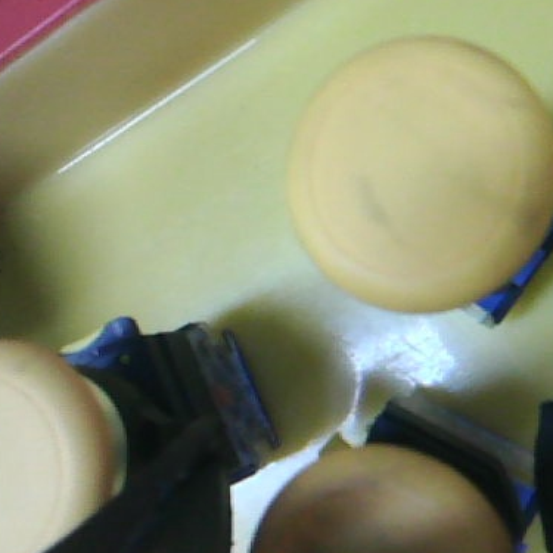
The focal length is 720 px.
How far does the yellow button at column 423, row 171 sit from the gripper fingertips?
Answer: around 4.9 centimeters
